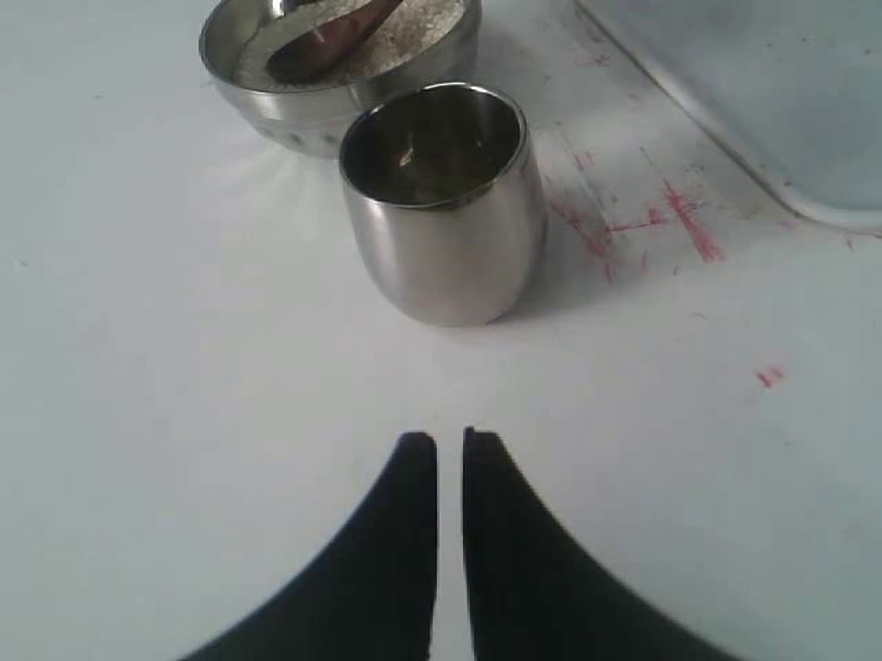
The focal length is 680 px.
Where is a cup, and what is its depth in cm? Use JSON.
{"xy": [438, 172], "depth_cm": 41.6}
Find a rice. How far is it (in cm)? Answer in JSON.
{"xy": [418, 24], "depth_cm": 54.3}
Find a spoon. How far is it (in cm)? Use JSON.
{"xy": [317, 51], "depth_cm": 54.5}
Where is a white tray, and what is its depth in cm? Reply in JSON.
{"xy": [779, 76], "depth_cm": 48.1}
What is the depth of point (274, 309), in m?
0.413
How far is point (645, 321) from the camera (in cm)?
36.2
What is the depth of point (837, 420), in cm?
30.6
